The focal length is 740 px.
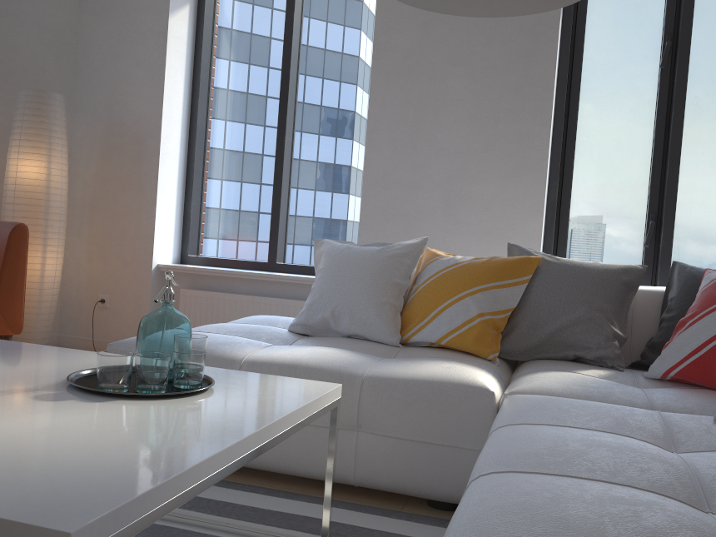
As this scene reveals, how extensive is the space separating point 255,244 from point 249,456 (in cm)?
357

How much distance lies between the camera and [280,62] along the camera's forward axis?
4787mm

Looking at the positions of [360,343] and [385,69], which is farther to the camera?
[385,69]

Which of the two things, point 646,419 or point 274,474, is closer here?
point 646,419

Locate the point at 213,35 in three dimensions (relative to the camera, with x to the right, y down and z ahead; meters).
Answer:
(-0.96, -1.55, 4.91)

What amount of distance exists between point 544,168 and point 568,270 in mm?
1205

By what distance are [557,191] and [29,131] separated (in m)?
2.99

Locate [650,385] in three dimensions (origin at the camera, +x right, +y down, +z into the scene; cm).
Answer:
(97, 39, 247)

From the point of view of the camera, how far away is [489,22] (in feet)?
13.0

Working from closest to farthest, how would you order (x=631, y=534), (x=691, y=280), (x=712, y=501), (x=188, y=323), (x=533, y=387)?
(x=631, y=534) → (x=712, y=501) → (x=188, y=323) → (x=533, y=387) → (x=691, y=280)

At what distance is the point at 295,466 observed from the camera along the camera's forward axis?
7.67 ft

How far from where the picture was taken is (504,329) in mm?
2821

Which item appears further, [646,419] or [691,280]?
[691,280]

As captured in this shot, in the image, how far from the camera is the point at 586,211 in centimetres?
429

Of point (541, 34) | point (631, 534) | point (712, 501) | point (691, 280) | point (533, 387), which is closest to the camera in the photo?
point (631, 534)

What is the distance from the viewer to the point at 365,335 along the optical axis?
288 centimetres

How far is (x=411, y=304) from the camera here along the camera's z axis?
2915mm

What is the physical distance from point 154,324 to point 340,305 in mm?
1285

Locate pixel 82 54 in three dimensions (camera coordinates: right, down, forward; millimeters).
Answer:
(-1743, -1355, 4648)

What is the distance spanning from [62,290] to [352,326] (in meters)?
2.60

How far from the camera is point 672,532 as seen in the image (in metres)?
1.04

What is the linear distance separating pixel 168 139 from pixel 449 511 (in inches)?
124

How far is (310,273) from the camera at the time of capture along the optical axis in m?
4.61
